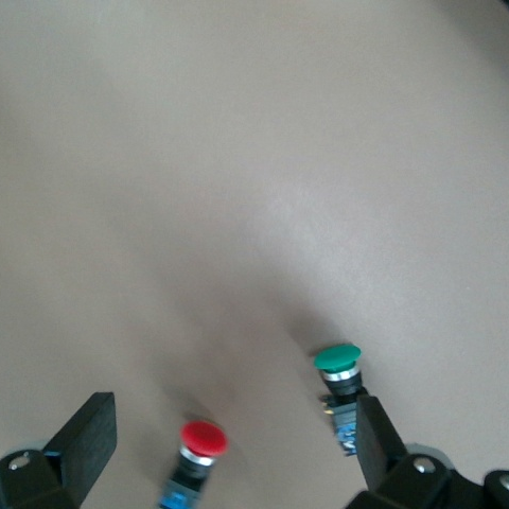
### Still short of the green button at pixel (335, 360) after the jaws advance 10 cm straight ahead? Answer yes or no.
yes

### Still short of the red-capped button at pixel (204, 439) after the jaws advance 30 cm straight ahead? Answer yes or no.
no

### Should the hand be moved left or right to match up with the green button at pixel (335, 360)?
Should be right.

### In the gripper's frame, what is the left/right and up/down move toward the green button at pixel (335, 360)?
To center the green button at pixel (335, 360) on the tool axis, the gripper moves 6.5 cm to the right and 3.8 cm down.

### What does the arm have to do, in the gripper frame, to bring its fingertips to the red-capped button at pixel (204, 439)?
Go 3.7 cm to the left, 10.2 cm down and 14.7 cm forward.

